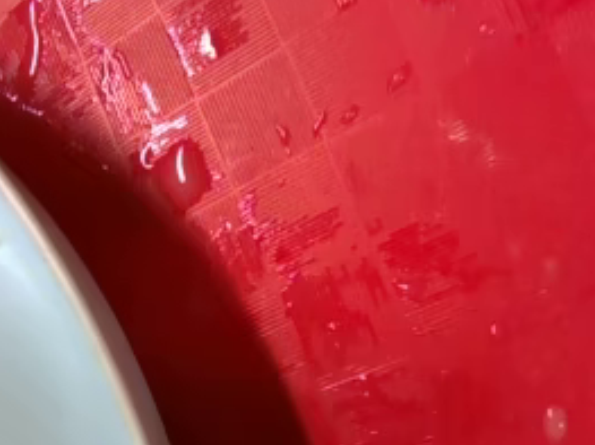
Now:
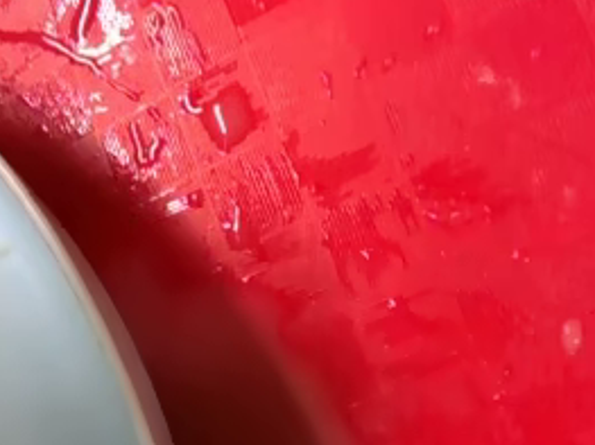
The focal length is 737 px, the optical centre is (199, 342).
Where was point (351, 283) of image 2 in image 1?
[318, 358]
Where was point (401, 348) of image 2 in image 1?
[372, 429]
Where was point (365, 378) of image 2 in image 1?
out of view
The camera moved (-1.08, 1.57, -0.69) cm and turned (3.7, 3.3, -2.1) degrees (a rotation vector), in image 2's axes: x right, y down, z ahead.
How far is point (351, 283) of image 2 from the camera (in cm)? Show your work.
Match in image 1: (318, 358)
Lens distortion: small
Without the rotation = (318, 358) rotated by (-3.7, -3.3, 2.1) degrees = (274, 409)
Parallax in y = 409 - 283 = 126 px
Pixels from centre = 409 - 342 = 67 px
Depth = (focal length * move down - pixels from centre * move ahead) / parallax = (737 * 1.57 - 67 * (-0.69)) / 126 = (1157.09 - (-46.23)) / 126 = 1203.32 / 126 = 9.6 cm
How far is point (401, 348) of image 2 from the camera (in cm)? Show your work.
Match in image 1: (372, 429)
Lens distortion: small
Without the rotation = (372, 429) rotated by (-3.7, -3.3, 2.1) degrees = (325, 482)
Parallax in y = 482 - 348 = 134 px
Pixels from centre = 482 - 342 = 140 px
Depth = (focal length * move down - pixels from centre * move ahead) / parallax = (737 * 1.57 - 140 * (-0.69)) / 134 = (1157.09 - (-96.6)) / 134 = 1253.69 / 134 = 9.4 cm
